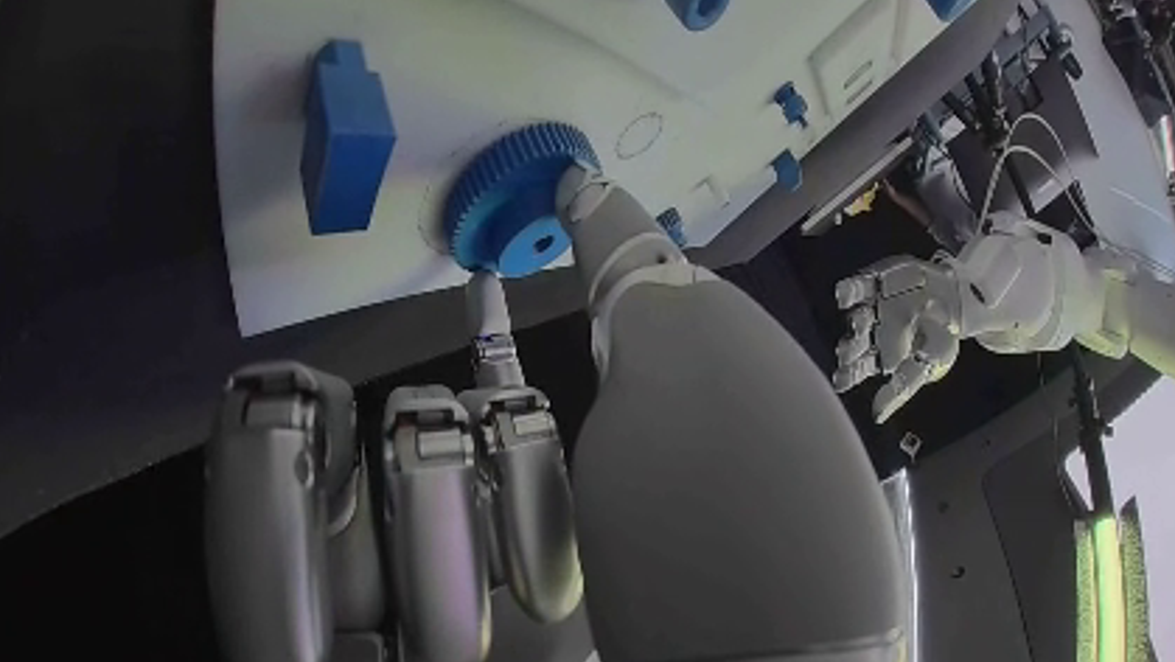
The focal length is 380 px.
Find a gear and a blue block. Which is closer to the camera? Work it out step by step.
Gear: pixel (517, 194), depth ~ 11.9 cm
Blue block: pixel (351, 136), depth ~ 4.9 cm
Comparison: 4.9 < 11.9
Closer to the camera: blue block
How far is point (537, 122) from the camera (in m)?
0.110
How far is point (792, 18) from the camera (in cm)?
10.9
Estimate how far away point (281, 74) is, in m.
0.051
